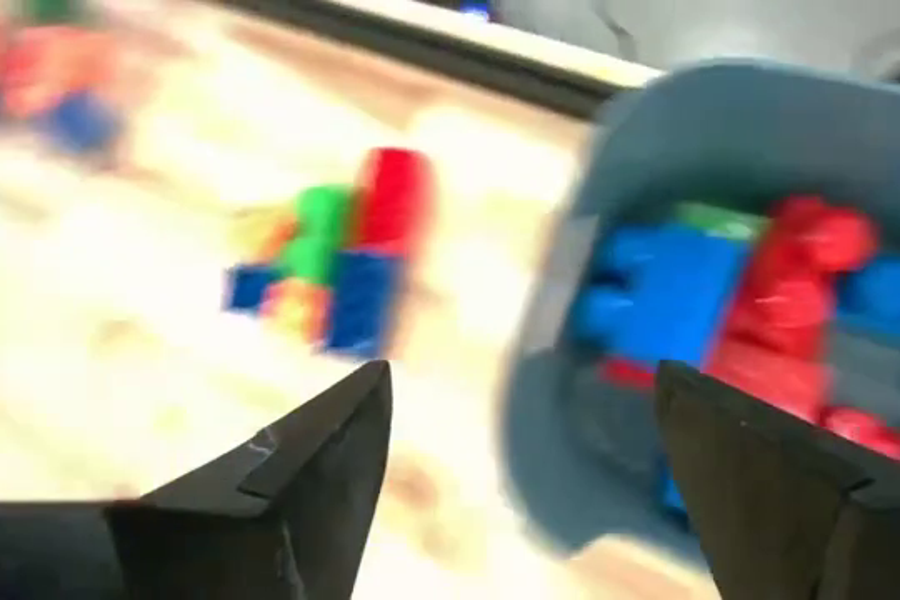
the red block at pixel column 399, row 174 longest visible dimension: 6.2 cm
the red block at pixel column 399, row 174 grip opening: 3.8 cm
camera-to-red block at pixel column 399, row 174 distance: 32.1 cm
